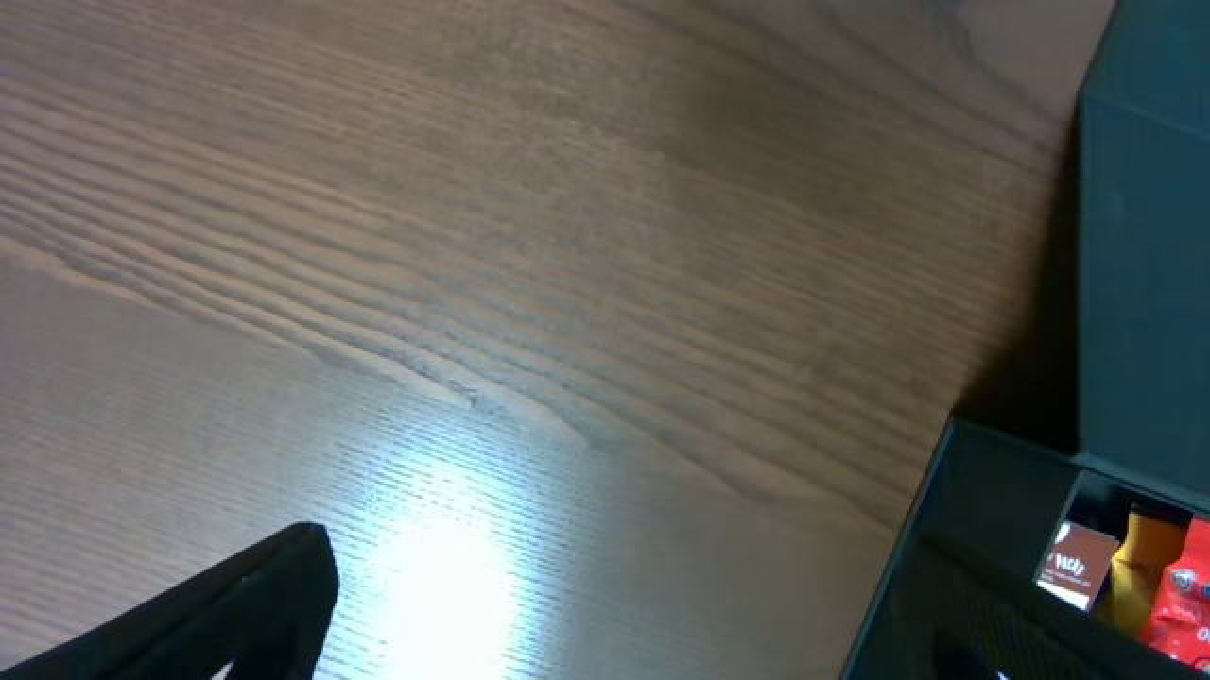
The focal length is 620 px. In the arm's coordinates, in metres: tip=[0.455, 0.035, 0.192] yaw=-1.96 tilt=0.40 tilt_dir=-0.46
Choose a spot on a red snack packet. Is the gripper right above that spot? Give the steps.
Red snack packet: pixel (1175, 633)
Going straight down, the gripper lands at: (595, 387)
Gap right in the image ≈ 0.239 m
Gap up in the image ≈ -0.092 m
Image right, in the arm's axes = (cos(yaw), sin(yaw)) = (cos(-1.96), sin(-1.96)) = (-0.379, -0.925)
Image up, in the arm's axes = (-sin(yaw), cos(yaw)) = (0.925, -0.379)
Move = gap right · image right + gap up · image up = 0.239 · (-0.379, -0.925) + (-0.092) · (0.925, -0.379) = (-0.176, -0.186) m
Target = tip + move = (0.455, 0.035) + (-0.176, -0.186) = (0.279, -0.151) m
Distance to move = √((-0.176)² + (-0.186)²) = 0.256 m
Lined up (within 0.02 m)? 0.256 ≥ 0.02, so no
